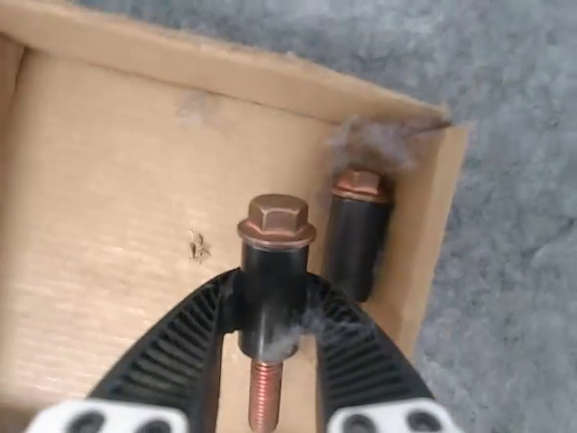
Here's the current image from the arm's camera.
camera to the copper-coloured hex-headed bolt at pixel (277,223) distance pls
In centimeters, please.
Estimated at 11 cm.
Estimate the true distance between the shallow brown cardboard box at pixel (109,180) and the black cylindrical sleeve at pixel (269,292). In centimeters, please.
Straight line: 9 cm.
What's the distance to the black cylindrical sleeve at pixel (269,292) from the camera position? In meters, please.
About 0.11 m.
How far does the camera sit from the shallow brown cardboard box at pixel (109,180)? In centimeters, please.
Roughly 15 cm.
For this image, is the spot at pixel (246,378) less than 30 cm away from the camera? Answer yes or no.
yes
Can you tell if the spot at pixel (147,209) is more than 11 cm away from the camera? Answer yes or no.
yes
